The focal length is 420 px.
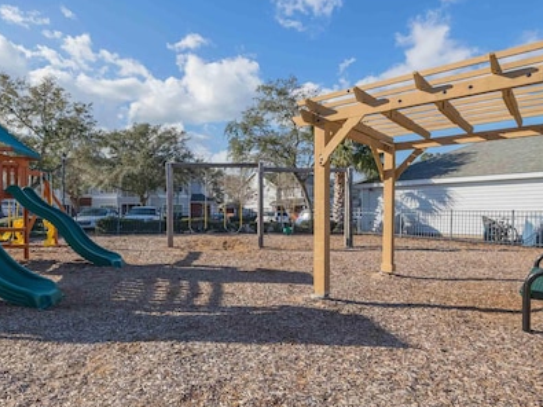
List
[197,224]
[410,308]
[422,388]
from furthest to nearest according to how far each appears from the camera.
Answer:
1. [197,224]
2. [410,308]
3. [422,388]

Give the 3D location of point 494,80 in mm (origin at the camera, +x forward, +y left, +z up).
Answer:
(3998, -1976, 1095)

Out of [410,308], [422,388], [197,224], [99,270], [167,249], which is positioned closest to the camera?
[422,388]

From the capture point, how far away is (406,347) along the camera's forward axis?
3.83 metres

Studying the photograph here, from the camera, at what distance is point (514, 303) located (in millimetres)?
5704

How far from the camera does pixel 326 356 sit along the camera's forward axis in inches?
138

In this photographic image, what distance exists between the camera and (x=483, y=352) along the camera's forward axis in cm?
373

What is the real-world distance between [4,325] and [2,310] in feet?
2.41

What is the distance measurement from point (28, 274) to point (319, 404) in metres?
4.64

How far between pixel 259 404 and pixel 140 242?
12190mm

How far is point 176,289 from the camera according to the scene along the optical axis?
6.28 metres

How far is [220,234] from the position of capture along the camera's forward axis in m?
17.5

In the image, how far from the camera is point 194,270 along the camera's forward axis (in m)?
8.27

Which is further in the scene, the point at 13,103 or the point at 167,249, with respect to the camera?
the point at 13,103

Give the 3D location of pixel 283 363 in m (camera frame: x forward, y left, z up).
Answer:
(3.33, -0.09, -1.28)

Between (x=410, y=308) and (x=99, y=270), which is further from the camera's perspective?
(x=99, y=270)

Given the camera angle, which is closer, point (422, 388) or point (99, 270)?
point (422, 388)

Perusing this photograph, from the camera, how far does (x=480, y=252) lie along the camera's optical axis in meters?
11.9

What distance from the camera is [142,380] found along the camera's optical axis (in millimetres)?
2941

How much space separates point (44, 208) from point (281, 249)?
6272mm

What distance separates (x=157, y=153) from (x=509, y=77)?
90.5ft

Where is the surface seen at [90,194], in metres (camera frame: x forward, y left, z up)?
(43.74, 19.55, 0.92)

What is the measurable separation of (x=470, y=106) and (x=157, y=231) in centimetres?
1570
